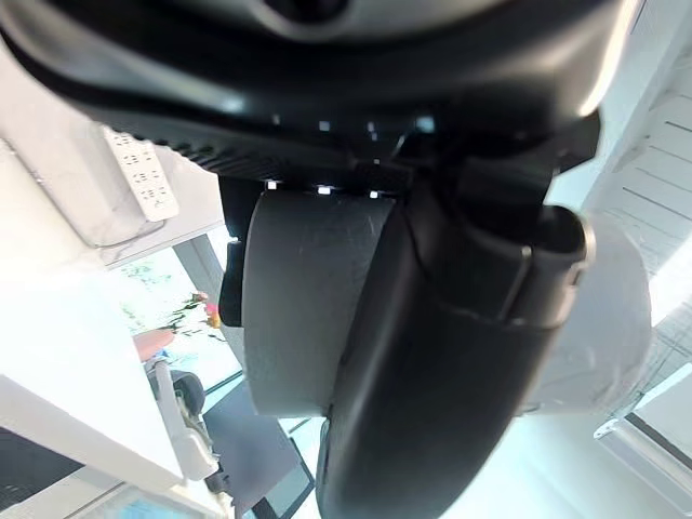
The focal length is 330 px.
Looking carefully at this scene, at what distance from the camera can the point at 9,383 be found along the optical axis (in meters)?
0.251

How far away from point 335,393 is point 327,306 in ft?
0.068

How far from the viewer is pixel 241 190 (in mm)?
106

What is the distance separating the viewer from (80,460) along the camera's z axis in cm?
32.6

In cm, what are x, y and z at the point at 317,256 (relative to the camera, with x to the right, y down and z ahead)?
(-1.1, -0.3, 7.8)

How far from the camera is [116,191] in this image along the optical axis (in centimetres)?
71.3

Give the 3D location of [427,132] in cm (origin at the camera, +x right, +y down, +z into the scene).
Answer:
(1.0, -2.1, 5.0)

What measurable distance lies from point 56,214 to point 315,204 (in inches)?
30.99

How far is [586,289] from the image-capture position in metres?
0.088

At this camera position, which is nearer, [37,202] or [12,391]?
[12,391]

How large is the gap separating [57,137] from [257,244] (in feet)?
2.615

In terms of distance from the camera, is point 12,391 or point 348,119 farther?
point 12,391

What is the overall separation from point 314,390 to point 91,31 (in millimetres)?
76

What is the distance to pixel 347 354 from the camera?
0.070 meters

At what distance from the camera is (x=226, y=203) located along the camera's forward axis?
108 millimetres

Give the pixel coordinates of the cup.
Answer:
(297,314)

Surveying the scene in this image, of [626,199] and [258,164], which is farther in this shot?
[626,199]

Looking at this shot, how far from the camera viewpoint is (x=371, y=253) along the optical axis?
79 millimetres
